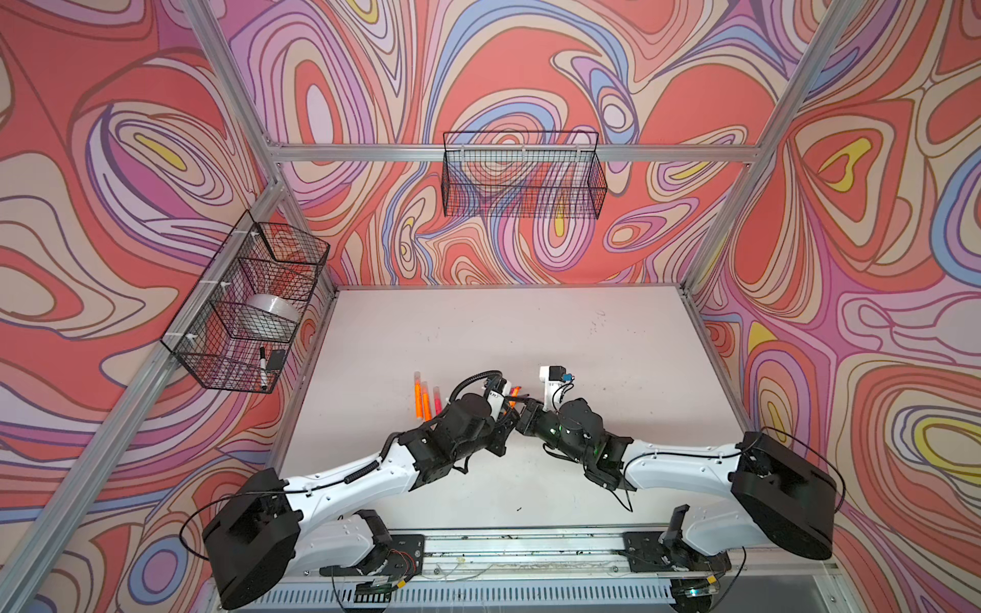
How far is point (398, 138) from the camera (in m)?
0.922
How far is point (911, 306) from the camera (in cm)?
60.0
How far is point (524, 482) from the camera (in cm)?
85.2
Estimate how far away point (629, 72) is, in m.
0.833
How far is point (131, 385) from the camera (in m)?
0.570
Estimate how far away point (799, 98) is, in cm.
82.6
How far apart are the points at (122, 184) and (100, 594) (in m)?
0.588
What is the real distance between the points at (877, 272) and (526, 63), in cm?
78.5
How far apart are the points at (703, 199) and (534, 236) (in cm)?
48.5
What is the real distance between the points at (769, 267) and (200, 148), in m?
1.274
